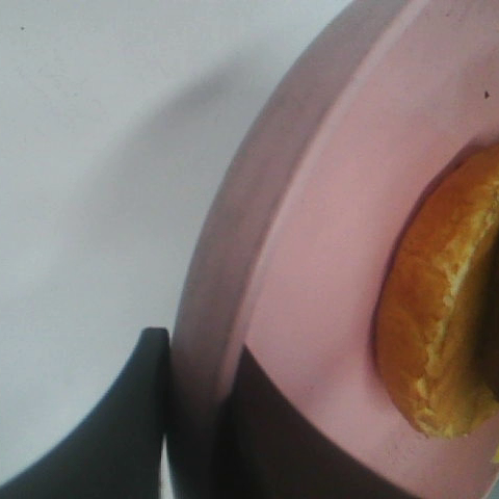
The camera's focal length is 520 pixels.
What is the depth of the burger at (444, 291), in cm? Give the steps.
True size ≈ 7.7 cm
Opposite edges: (444, 176), (444, 438)
Apparent size = 438 - 176 = 262 px
Distance from the camera = focal length · true size / apparent size = 520 · 7.7 / 262 = 15.3 cm
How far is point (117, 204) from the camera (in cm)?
24.8
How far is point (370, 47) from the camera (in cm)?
8.3
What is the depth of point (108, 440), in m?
0.07
